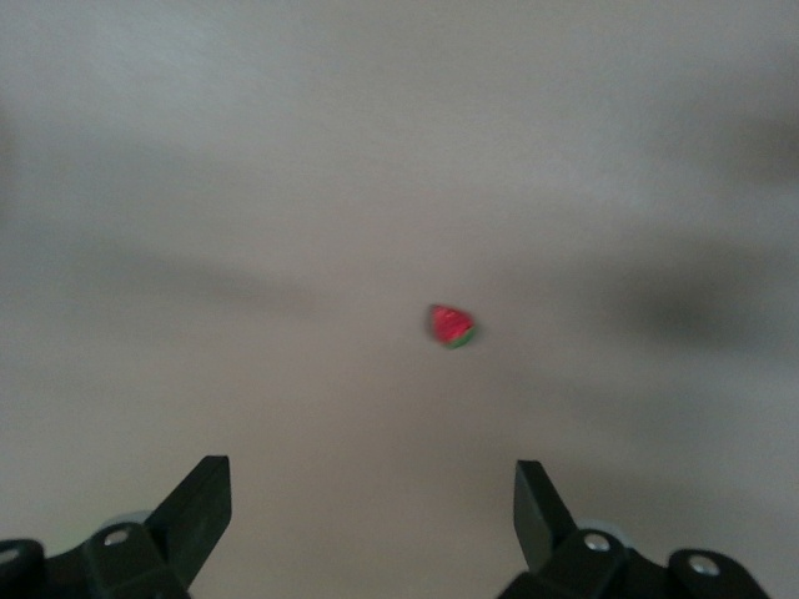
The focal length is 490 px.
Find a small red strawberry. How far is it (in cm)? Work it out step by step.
Pixel: (452, 325)
Endpoints: (427, 322), (474, 332)
Size in pixels = √((474 − 427)² + (332 − 322)²) = 48 px
True size ≈ 4.0 cm
Distance from the camera = focal length × true size ÷ size in pixels = 490 × 4.0 ÷ 48 = 40.8 cm
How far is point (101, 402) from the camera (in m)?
0.43
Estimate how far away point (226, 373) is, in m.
0.42
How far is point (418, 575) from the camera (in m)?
0.48
